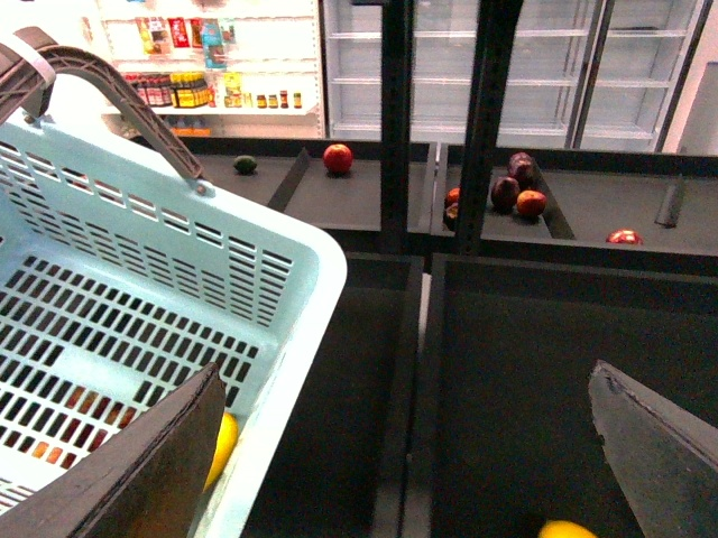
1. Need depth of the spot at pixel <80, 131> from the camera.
0.333 m
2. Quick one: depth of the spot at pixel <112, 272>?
0.470 m
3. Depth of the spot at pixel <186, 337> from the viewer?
0.461 m
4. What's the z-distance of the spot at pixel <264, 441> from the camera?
0.254 m
